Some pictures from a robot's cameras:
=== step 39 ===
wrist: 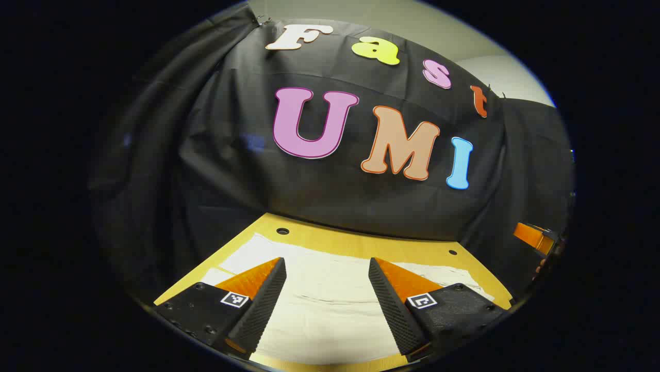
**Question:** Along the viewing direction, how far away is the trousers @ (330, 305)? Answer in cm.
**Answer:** approximately 27.6 centimetres

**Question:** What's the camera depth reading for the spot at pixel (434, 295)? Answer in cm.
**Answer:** approximately 6.3 centimetres

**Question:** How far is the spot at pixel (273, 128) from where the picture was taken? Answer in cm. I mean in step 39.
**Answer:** approximately 58.3 centimetres

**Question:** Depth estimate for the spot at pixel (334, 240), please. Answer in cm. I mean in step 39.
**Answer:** approximately 65.1 centimetres

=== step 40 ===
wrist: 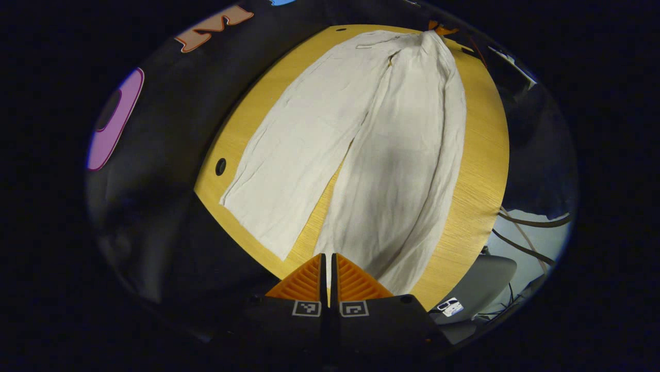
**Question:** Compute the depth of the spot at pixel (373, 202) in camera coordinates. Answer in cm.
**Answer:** approximately 22.7 centimetres

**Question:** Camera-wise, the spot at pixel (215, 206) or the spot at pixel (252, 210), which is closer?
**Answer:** the spot at pixel (252, 210)

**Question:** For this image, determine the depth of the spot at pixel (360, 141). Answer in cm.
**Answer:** approximately 24.7 centimetres

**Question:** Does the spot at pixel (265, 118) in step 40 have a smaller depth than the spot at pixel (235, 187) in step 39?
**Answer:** yep

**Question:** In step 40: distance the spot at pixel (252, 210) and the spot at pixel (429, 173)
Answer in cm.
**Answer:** approximately 33.0 centimetres

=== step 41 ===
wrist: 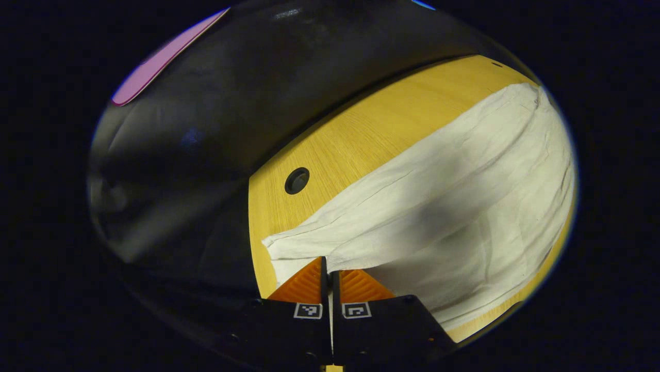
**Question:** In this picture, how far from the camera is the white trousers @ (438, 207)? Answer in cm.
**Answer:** approximately 13.5 centimetres

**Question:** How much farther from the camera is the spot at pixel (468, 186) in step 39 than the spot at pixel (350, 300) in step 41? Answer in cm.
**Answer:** 55.7 centimetres

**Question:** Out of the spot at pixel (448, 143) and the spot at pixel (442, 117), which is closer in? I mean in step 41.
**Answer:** the spot at pixel (448, 143)

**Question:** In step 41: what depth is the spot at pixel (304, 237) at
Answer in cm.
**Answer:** approximately 19.2 centimetres

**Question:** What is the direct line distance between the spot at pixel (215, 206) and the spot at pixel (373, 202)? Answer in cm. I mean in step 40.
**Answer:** approximately 40.9 centimetres

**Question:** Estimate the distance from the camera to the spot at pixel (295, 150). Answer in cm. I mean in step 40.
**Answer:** approximately 29.3 centimetres

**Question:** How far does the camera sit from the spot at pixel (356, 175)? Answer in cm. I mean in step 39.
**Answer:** approximately 64.5 centimetres

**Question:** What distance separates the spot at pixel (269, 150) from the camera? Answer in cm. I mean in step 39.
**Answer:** approximately 61.4 centimetres

